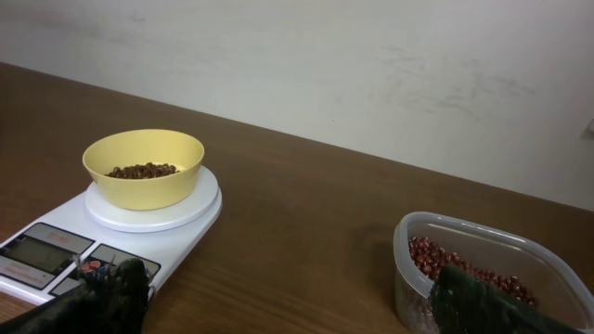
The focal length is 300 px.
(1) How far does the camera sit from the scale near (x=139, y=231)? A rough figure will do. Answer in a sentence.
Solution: The scale near (x=139, y=231) has a depth from the camera of 30 cm.
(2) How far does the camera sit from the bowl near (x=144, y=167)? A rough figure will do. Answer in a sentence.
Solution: The bowl near (x=144, y=167) has a depth from the camera of 37 cm.
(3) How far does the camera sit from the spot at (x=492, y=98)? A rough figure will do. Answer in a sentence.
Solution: The spot at (x=492, y=98) has a depth from the camera of 52 cm.
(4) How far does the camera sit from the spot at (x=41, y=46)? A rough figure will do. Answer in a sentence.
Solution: The spot at (x=41, y=46) has a depth from the camera of 72 cm.
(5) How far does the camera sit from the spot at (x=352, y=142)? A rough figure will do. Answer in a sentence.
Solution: The spot at (x=352, y=142) has a depth from the camera of 62 cm.
